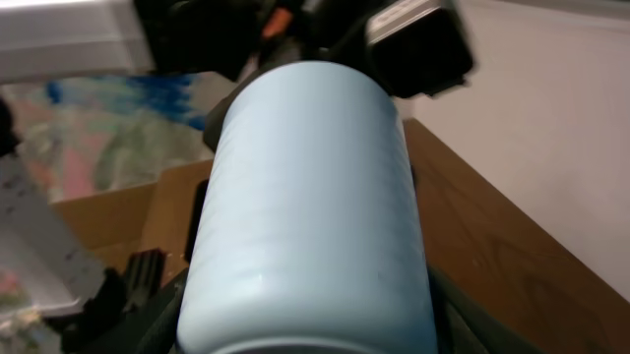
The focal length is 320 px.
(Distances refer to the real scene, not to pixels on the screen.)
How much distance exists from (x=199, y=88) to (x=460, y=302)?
94.2 centimetres

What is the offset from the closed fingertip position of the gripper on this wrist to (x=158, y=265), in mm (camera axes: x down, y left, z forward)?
(144, 304, 538)

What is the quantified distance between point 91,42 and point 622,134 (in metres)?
0.618

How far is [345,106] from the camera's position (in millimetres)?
97

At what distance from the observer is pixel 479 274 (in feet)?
1.782

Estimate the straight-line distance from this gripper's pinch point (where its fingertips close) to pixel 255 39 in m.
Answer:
0.181

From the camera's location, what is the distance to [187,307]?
7.4 cm

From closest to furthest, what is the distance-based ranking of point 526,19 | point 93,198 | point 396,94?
1. point 396,94
2. point 526,19
3. point 93,198

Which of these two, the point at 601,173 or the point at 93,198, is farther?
the point at 93,198

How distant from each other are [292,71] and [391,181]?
4.8cm

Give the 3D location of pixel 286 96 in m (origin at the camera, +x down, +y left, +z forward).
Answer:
(-0.024, 0.008, 0.099)

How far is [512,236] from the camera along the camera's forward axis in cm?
60.0

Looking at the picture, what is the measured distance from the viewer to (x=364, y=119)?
0.097 metres

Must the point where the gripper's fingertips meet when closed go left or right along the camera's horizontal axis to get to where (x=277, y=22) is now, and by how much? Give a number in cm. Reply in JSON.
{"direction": "left", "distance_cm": 2.4}

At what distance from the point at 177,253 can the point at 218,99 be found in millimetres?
467

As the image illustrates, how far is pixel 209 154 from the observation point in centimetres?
101.1

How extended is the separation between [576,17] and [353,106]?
1.882 feet

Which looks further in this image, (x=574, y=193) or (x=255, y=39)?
(x=574, y=193)

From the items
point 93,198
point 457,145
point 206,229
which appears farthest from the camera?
point 93,198

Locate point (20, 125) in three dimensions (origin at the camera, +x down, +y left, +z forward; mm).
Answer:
(-135, 788, 855)

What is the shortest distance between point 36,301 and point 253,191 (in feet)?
1.397

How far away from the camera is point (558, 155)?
1.770 ft

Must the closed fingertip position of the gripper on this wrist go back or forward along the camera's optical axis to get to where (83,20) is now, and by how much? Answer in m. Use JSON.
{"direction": "forward", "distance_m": 0.103}

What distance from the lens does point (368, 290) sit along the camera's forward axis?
67mm

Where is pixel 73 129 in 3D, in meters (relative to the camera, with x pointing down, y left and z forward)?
(-0.129, 0.669, 0.887)

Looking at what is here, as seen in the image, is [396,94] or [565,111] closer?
[396,94]

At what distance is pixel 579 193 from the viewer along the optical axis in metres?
0.514
